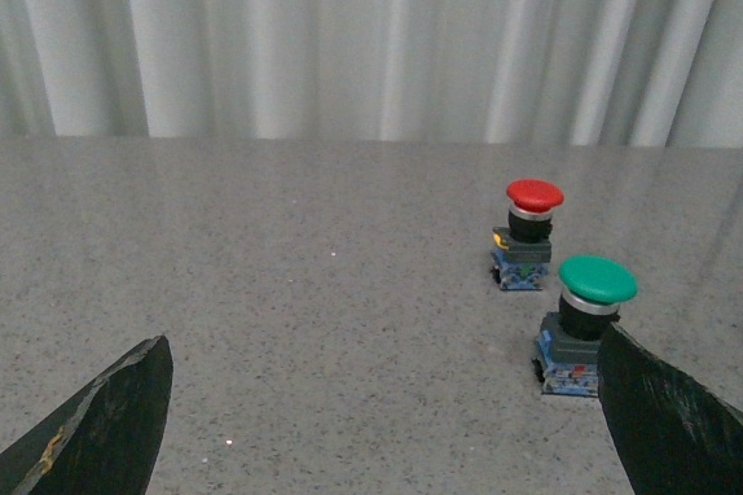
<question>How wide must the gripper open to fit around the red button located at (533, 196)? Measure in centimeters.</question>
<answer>3.6</answer>
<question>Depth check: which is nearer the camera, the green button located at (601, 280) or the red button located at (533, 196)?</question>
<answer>green button</answer>
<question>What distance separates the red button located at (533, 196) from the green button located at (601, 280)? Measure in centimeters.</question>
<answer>10.5</answer>
